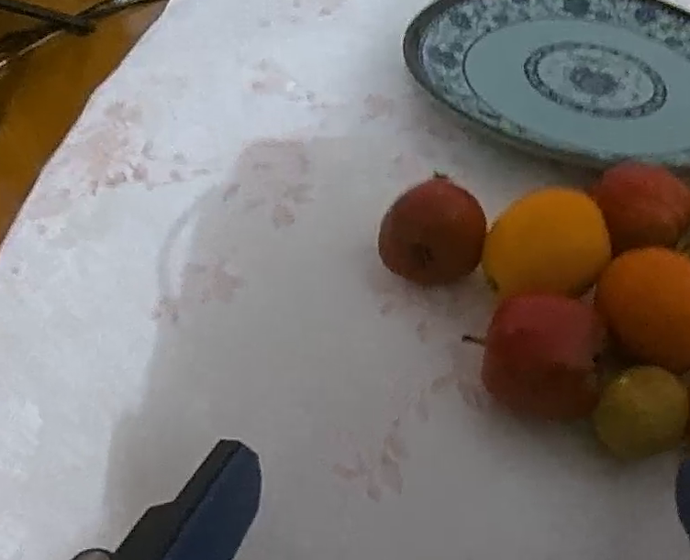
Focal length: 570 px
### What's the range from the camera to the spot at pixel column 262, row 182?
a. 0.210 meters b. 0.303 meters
a

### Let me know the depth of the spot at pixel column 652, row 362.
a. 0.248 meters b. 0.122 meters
b

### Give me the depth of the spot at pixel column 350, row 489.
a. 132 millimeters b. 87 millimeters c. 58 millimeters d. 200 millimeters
a

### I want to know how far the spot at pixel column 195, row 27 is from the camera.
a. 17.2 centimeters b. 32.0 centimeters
b

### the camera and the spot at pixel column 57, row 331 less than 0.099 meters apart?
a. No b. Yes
a

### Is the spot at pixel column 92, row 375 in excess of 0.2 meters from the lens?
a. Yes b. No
b

